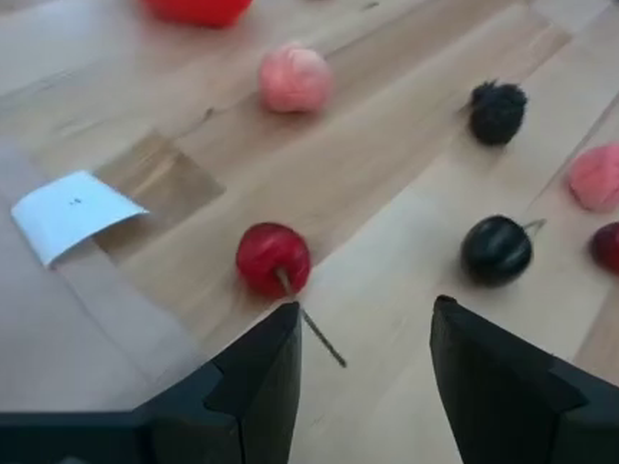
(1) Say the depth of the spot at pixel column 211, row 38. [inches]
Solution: 9.0 in
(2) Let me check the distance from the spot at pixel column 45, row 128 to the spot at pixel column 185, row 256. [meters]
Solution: 0.077 m
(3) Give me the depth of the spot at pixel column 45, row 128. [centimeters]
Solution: 17.8 cm
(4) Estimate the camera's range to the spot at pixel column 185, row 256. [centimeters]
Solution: 16.0 cm
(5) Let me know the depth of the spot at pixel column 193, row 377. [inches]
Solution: 2.7 in
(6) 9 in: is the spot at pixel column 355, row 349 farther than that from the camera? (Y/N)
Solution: N
